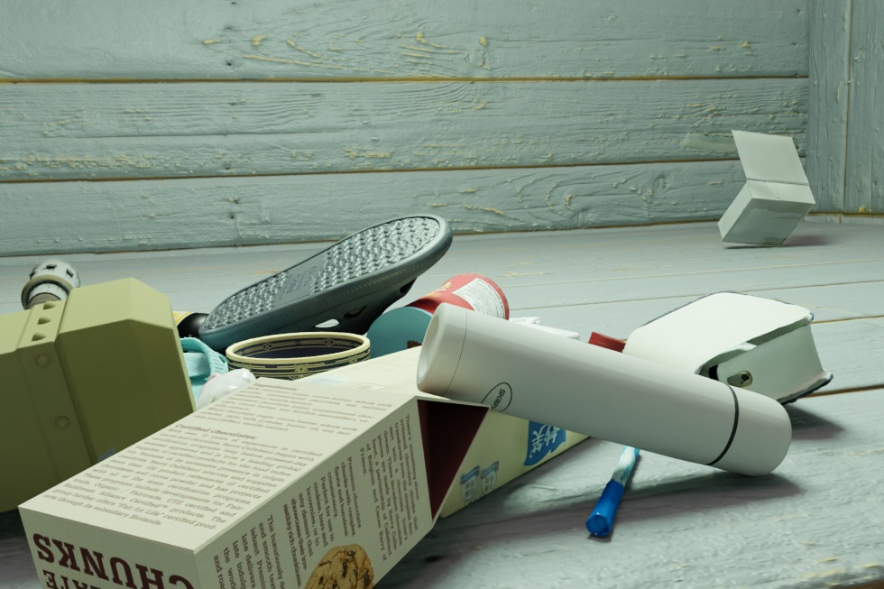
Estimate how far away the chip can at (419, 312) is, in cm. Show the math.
Opposite edges: (366, 334), (504, 293)
Real size parallel to the image plane ≈ 14.1 cm
Size in pixels = √((504 - 366)² + (334 - 293)²) = 144 px
Focal length ≈ 830 px
Depth = focal length × real size / size in pixels = 830 × 14.1 / 144 = 81.3 cm
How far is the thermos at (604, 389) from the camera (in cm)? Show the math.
Opposite edges: (422, 344), (790, 443)
Real size parallel to the image plane ≈ 22.4 cm
Size in pixels = √((790 - 422)² + (443 - 344)²) = 381 px
Depth = focal length × real size / size in pixels = 830 × 22.4 / 381 = 48.8 cm
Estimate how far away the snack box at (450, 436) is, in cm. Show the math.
Opposite edges: (304, 379), (584, 438)
Real size parallel to the image plane ≈ 19.9 cm
Size in pixels = √((584 - 304)² + (438 - 379)²) = 286 px
Depth = focal length × real size / size in pixels = 830 × 19.9 / 286 = 57.8 cm
